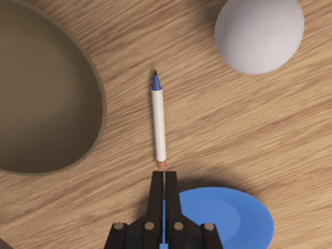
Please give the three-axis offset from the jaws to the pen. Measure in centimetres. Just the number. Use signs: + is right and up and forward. -0.5, 0.8, 7.1
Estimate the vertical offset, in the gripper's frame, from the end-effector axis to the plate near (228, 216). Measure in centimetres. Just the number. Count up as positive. -11.8
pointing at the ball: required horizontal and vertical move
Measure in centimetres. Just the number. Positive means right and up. 5.5, 9.2
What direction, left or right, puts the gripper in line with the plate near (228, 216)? right
